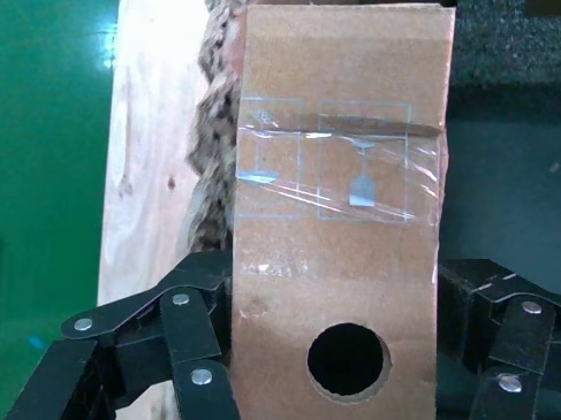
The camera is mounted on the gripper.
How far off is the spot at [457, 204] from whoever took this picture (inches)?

15.6 inches.

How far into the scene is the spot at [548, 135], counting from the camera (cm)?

37.8 centimeters.

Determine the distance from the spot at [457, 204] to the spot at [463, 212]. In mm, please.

8 millimeters.

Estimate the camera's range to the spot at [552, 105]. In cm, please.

33.2 centimeters.

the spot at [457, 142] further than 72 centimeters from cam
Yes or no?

No.

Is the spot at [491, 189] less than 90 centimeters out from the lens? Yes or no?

Yes.

